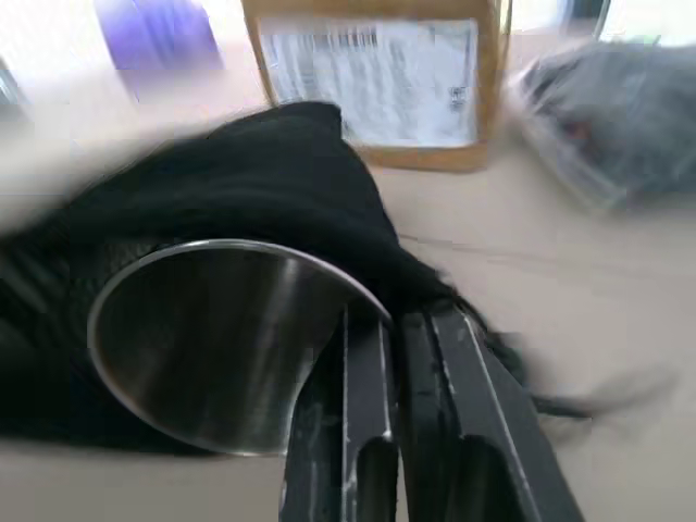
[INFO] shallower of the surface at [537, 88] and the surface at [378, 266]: the surface at [378, 266]
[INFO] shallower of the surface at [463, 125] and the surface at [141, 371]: the surface at [141, 371]
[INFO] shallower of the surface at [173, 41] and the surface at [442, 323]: the surface at [442, 323]
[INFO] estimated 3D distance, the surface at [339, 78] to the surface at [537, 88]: 0.120m
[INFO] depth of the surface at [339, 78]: 0.226m
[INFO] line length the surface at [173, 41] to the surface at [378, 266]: 0.468m
